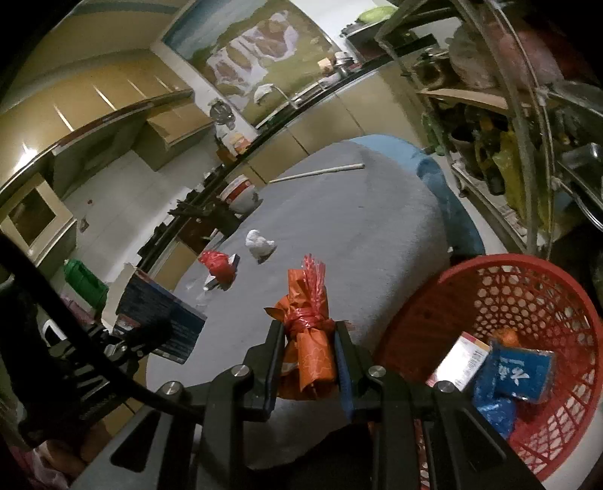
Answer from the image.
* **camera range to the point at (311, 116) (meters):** 1.4
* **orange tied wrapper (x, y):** (311, 320)
